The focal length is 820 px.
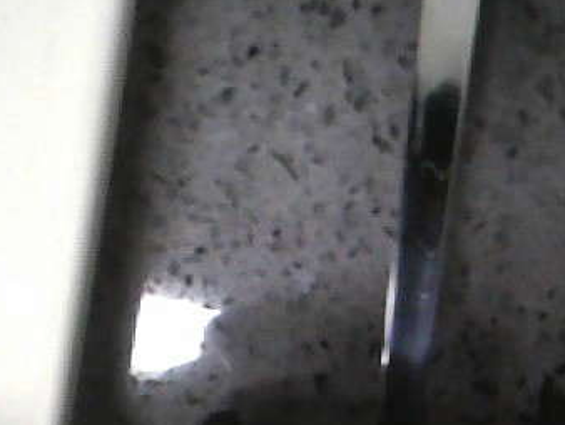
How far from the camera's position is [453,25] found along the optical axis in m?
0.116

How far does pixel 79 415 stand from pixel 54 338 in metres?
0.014

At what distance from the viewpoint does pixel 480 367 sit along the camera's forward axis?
0.391 feet

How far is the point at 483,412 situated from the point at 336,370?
23mm

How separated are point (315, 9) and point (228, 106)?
0.73 inches

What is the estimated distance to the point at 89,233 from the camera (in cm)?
12.2

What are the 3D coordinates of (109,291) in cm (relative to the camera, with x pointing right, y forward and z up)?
(-2.5, 12.5, -1.2)

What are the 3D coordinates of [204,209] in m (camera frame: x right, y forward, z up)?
(-0.011, 0.122, 0.000)

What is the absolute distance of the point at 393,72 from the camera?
0.387 ft

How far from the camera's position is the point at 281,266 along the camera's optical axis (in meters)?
0.122

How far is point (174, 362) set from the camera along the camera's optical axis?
0.408 feet

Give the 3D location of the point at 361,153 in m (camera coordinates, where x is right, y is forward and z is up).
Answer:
(0.012, 0.119, 0.009)

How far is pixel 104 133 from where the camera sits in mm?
120

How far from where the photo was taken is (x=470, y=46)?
0.380 feet

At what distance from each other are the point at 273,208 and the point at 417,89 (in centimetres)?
2.7

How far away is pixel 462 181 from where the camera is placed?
0.118m

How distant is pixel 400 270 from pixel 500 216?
1.7 cm

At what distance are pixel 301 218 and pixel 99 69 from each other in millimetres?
35
